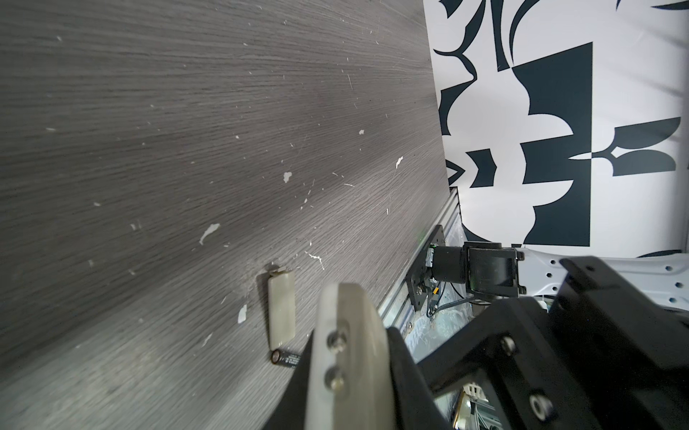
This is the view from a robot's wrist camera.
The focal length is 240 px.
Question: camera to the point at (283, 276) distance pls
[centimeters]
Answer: 19.1 centimeters

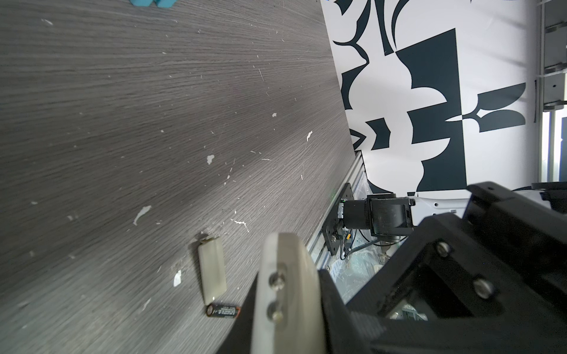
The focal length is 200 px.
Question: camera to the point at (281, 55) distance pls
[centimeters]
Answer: 34.9 centimeters

